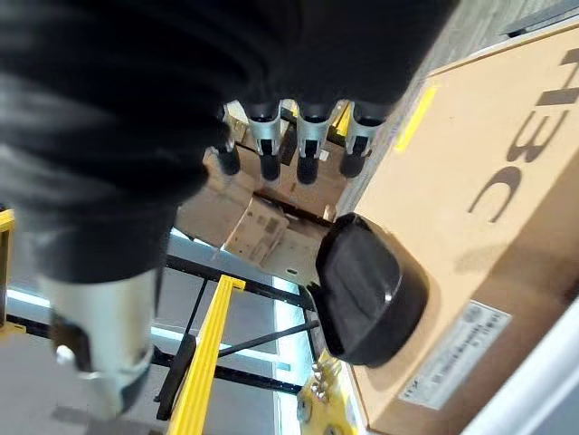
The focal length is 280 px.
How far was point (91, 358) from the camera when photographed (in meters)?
0.109

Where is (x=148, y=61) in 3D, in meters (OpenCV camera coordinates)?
(-0.025, -0.033, 0.056)

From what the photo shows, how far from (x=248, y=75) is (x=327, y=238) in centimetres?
45.8

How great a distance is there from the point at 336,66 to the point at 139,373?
0.154 m

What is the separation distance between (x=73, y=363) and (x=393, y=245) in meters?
0.301

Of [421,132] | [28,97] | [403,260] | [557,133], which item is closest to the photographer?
[28,97]

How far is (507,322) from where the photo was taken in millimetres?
232

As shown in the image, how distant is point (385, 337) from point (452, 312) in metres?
0.065

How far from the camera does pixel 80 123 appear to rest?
0.186 ft

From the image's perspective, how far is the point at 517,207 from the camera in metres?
0.218

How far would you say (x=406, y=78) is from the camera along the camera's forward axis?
11.1 centimetres

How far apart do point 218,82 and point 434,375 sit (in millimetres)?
290

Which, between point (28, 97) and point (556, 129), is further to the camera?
point (556, 129)

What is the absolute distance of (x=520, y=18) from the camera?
0.923m

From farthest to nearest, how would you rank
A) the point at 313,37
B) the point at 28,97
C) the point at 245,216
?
the point at 245,216, the point at 313,37, the point at 28,97

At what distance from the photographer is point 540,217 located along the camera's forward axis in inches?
8.19

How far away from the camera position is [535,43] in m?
0.249

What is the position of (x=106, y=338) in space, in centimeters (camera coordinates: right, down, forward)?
(-6.3, 4.0, 10.6)

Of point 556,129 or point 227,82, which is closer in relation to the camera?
point 227,82

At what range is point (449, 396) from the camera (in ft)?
0.839

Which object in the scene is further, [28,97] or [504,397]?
[504,397]

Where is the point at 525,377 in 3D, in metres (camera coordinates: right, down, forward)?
(0.194, 0.113, 0.220)
